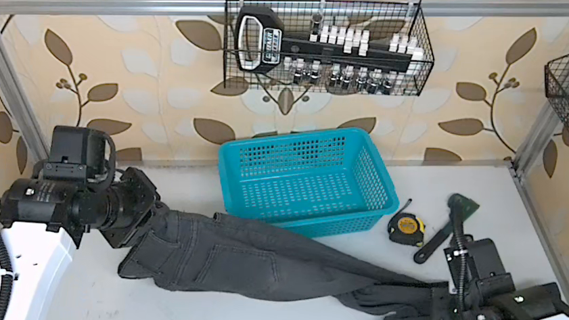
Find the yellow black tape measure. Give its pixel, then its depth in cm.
(406, 228), 106.6 cm
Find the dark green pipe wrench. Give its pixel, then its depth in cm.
(463, 206), 112.9 cm
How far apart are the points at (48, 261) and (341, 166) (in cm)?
84.8
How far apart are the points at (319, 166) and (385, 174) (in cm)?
18.3
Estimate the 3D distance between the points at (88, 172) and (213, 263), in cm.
27.8
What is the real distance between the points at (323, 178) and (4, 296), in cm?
86.6
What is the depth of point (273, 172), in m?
1.196
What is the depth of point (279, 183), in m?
1.197
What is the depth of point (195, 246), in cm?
77.1
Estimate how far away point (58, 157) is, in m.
0.569
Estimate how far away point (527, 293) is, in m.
0.596
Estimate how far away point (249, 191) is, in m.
1.180
